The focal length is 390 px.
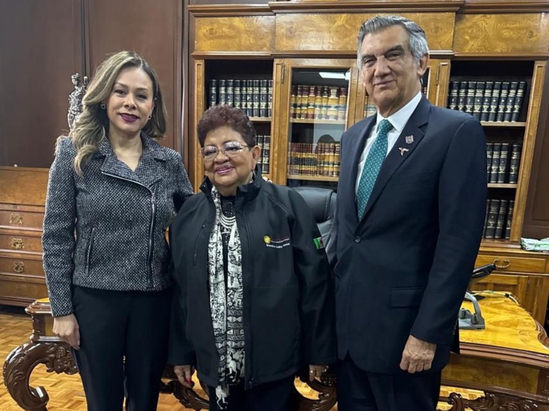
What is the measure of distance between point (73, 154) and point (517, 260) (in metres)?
2.56

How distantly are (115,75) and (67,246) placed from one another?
0.54m

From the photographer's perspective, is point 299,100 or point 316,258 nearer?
point 316,258

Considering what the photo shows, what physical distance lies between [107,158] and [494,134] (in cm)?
259

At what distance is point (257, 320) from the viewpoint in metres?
1.08

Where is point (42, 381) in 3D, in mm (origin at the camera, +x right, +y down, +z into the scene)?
(-1370, 1042, 2273)

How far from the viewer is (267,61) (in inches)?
114

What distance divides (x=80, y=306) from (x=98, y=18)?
294 centimetres

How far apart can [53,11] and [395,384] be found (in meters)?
3.86

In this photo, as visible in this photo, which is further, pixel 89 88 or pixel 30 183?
pixel 30 183

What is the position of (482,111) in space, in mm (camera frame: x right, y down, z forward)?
(1384, -625, 2571)

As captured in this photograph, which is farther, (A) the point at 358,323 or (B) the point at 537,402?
(B) the point at 537,402

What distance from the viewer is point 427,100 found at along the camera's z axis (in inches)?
40.0

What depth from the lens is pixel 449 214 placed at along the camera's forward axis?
0.91 meters

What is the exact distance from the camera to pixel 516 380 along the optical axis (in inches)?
51.0

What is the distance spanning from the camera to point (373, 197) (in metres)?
1.00

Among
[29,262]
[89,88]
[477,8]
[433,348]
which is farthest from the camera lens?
[29,262]

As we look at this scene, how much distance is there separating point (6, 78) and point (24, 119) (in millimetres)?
397

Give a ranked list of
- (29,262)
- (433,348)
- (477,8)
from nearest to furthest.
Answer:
(433,348)
(477,8)
(29,262)

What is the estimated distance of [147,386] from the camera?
4.02ft

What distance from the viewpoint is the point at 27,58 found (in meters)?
3.44

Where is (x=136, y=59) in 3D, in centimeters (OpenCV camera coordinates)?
(-43, -45, 119)

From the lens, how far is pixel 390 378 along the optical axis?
1.02 metres
